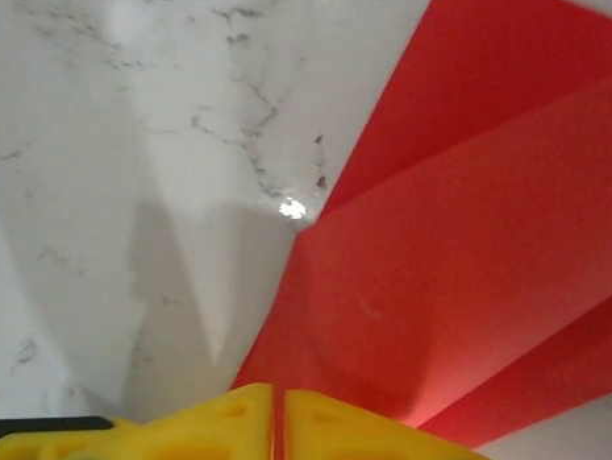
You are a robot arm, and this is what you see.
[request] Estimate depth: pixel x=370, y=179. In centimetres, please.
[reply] approximately 11.5 cm
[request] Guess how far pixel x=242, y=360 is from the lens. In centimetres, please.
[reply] approximately 13.5 cm
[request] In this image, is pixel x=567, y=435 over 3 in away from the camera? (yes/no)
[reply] yes
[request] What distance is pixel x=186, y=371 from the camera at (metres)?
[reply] approximately 0.144 m
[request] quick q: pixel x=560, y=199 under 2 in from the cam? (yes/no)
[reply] no
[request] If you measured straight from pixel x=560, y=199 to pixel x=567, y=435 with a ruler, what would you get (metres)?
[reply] approximately 0.044 m
